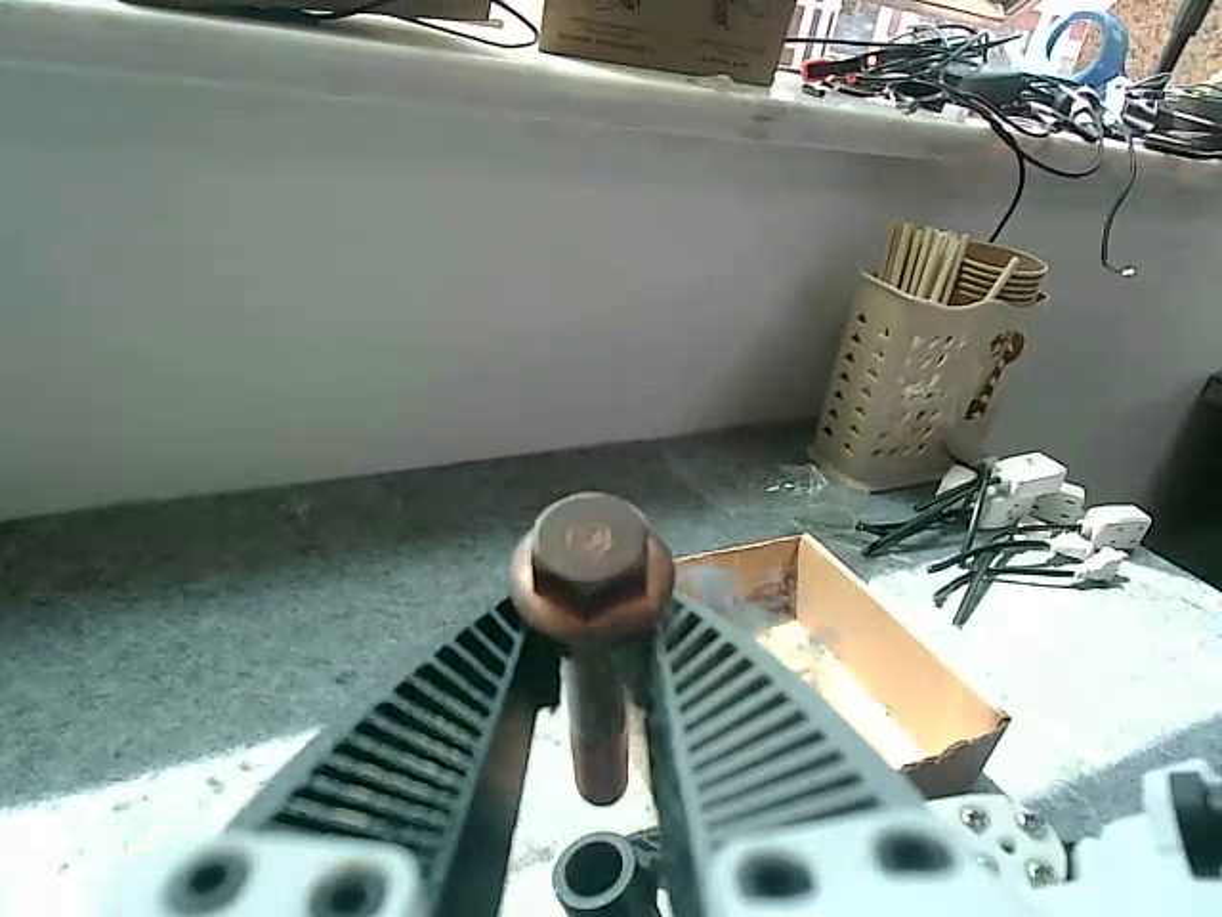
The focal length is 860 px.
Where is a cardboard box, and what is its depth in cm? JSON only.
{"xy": [783, 587], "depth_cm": 51.9}
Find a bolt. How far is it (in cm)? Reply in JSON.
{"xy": [592, 535], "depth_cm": 11.6}
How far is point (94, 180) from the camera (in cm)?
41.7
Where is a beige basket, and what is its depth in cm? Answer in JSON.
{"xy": [923, 363], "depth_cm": 61.9}
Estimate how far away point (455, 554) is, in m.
0.52
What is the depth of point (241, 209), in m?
0.46
